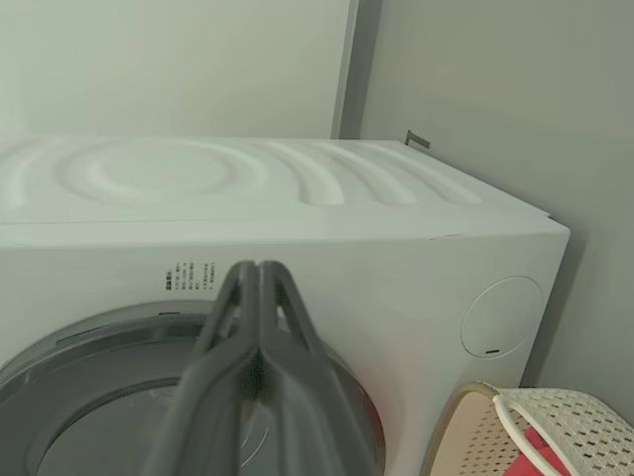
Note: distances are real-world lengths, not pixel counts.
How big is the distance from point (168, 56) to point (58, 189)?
48.9cm

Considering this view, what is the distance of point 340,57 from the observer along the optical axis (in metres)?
1.02

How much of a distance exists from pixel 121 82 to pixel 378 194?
0.61m

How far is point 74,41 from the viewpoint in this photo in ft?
2.86

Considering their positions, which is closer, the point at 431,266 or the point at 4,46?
the point at 431,266

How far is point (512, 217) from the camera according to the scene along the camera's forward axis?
0.55 m

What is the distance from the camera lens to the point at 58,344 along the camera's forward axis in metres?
0.43

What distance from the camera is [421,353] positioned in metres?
0.54

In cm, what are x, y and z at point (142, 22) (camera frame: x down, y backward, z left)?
(-40.1, -89.8, 32.2)

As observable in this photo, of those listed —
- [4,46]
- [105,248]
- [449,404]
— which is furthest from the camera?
[4,46]

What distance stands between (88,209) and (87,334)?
0.447ft

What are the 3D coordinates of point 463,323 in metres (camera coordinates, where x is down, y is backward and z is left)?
(0.091, -0.541, -0.152)

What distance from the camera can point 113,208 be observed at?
490mm

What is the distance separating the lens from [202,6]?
0.92 m

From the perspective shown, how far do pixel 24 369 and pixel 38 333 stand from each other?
0.138 feet

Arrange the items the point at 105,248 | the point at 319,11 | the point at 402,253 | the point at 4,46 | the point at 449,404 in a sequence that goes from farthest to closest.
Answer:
the point at 319,11
the point at 4,46
the point at 449,404
the point at 402,253
the point at 105,248

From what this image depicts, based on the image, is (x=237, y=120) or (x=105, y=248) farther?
(x=237, y=120)

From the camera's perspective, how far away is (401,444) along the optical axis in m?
0.58

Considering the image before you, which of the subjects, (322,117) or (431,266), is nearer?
(431,266)

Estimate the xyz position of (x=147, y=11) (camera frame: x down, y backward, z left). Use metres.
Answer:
(-0.419, -0.895, 0.311)

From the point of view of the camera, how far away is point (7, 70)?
2.785 feet

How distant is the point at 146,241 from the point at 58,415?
0.20 meters

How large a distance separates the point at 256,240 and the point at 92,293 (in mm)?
166
